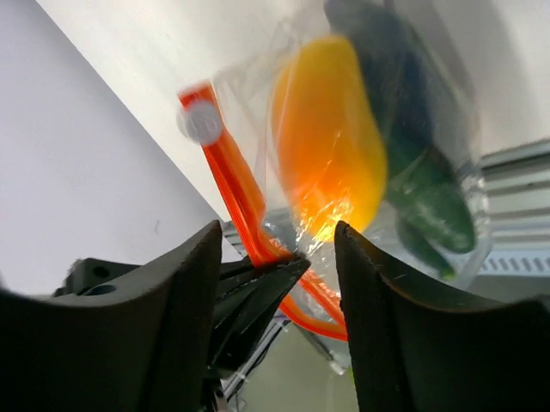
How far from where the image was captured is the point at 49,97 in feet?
2.424

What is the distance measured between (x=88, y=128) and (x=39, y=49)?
0.194 metres

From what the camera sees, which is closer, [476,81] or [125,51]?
[476,81]

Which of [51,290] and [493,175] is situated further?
[51,290]

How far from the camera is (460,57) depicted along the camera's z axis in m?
0.278

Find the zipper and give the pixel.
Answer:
(239, 193)

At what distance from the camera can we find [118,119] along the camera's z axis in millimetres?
804

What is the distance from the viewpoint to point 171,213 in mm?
823

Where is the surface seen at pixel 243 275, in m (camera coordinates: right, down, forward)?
(-0.017, 0.046, 0.184)

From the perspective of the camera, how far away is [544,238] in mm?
327

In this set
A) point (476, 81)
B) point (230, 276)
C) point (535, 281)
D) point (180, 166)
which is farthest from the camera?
point (180, 166)

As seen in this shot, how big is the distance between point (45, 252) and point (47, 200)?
0.109 m

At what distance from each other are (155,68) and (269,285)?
19.97 inches

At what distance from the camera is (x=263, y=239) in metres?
0.189

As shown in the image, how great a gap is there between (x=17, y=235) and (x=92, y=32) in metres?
0.424

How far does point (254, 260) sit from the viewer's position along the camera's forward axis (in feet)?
0.623

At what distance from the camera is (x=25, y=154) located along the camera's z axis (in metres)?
0.693

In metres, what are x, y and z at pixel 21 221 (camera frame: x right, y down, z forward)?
(-0.505, 0.061, 0.664)
